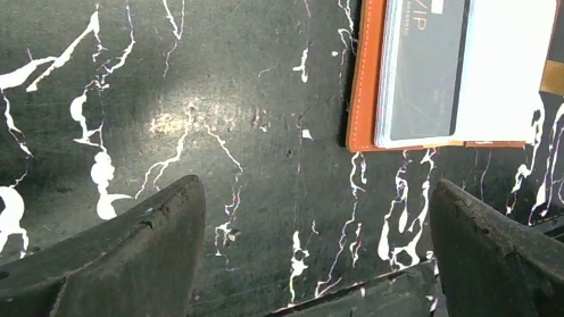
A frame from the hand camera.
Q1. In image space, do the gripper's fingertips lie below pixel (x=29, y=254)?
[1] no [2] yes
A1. 1

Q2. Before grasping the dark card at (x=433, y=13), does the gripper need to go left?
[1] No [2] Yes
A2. 1

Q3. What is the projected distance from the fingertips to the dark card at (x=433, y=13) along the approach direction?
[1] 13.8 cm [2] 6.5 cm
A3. 1

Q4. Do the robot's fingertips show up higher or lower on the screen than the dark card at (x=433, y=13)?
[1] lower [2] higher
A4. 1

